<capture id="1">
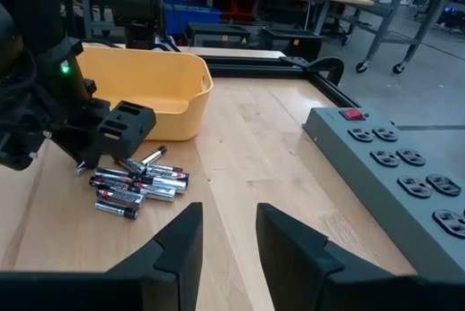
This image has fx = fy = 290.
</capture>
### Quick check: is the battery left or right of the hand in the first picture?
Left

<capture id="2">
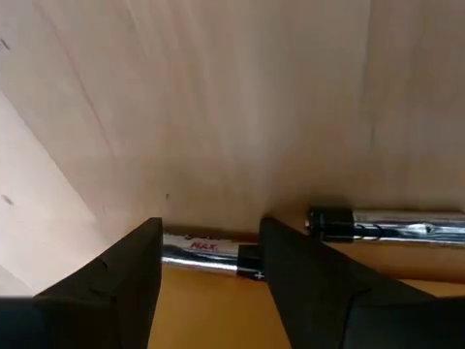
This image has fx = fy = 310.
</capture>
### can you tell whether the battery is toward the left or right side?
Right

